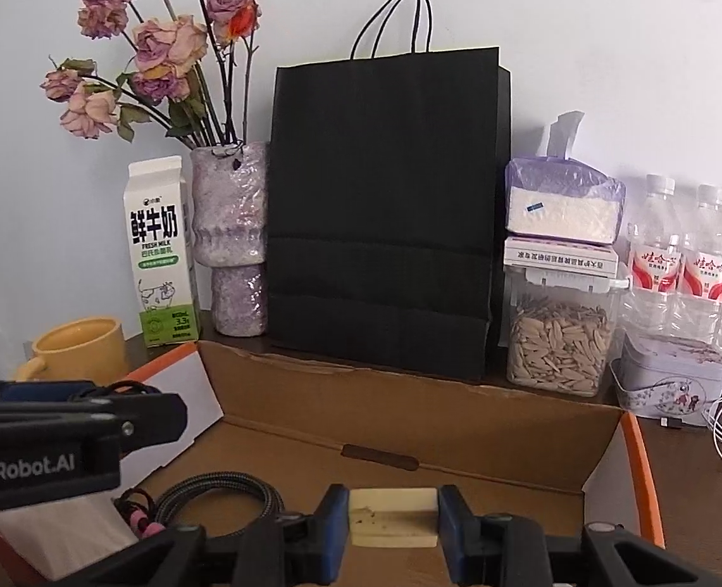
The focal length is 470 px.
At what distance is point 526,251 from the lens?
1.219ft

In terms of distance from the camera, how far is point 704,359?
0.35m

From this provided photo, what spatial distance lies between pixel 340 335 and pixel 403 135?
0.730 feet

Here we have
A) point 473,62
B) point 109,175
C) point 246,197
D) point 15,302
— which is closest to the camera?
point 473,62

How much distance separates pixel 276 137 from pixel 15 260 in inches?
38.06

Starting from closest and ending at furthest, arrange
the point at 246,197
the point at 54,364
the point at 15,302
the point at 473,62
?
the point at 54,364, the point at 473,62, the point at 246,197, the point at 15,302

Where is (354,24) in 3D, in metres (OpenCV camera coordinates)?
(-0.014, -0.347, 0.532)

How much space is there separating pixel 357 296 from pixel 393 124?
0.18m

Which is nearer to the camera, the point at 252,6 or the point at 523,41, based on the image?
the point at 252,6

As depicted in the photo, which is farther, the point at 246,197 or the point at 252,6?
the point at 246,197

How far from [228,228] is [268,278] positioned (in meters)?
0.08

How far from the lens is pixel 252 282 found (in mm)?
569

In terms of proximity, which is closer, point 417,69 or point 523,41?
point 417,69

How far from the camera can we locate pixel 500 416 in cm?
28.1

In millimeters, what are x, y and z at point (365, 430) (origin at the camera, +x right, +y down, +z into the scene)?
(3, 97, 324)

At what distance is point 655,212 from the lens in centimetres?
42.4

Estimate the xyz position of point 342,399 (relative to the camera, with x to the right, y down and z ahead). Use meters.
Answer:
(-0.013, 0.074, 0.325)

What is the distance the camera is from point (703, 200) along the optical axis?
0.40m

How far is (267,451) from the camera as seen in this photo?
1.090 feet

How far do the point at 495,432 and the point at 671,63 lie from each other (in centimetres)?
45.4

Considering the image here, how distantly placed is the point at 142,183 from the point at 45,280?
0.66 m

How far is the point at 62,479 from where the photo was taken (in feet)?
0.30

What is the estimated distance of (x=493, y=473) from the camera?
0.961ft
